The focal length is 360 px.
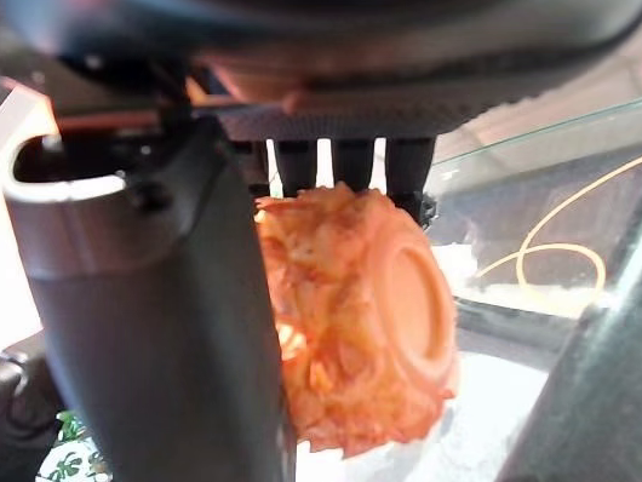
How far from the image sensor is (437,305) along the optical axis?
10.6cm

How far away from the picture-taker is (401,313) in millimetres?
97

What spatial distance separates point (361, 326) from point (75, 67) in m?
0.074

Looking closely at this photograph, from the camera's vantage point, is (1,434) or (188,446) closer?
(188,446)

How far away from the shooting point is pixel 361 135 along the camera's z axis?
3.22 inches

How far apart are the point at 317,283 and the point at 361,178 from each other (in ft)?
0.151

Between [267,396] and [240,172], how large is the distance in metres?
0.044

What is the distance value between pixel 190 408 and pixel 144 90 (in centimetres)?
4.9

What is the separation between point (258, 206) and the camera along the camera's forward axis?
0.109 meters

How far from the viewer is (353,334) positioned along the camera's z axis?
9.0cm

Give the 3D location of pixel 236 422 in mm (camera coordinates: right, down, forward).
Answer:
(-15, 32, 65)

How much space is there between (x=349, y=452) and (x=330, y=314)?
0.112 feet

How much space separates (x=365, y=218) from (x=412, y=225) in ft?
0.052

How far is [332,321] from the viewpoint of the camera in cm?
9.1

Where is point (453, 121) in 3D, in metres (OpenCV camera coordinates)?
(0.026, -0.024, 0.073)

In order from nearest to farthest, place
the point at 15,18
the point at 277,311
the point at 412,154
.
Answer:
1. the point at 15,18
2. the point at 277,311
3. the point at 412,154

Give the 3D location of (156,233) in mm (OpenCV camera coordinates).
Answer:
(-21, -1, 47)

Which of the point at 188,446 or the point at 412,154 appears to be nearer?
the point at 188,446

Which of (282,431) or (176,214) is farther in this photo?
(282,431)

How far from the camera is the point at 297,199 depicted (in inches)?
4.43

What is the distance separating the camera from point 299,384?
89 mm

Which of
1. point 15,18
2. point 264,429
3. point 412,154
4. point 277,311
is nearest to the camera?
point 15,18

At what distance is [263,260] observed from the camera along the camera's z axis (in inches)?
2.74
